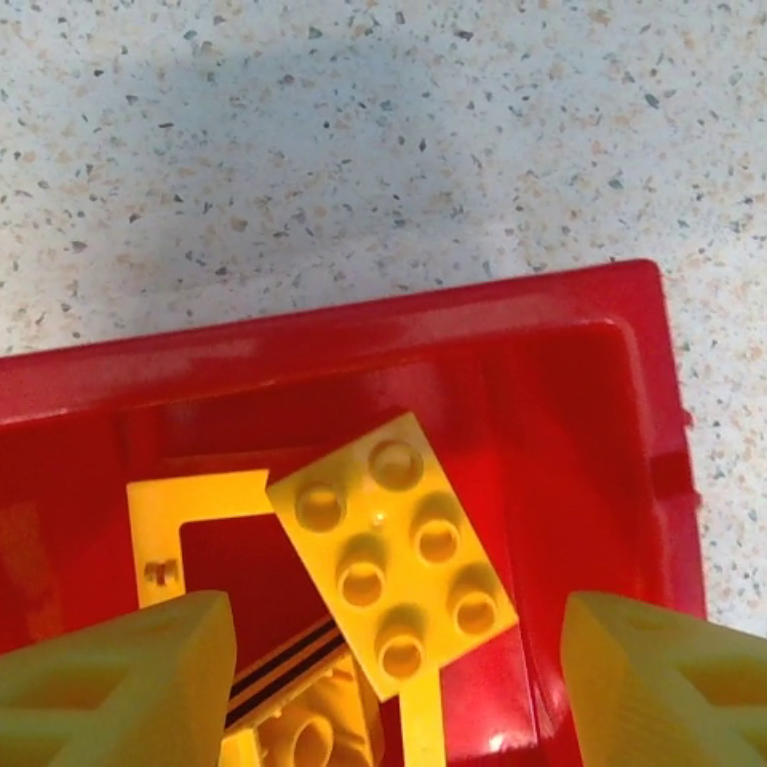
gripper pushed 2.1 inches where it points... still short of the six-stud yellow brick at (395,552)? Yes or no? No
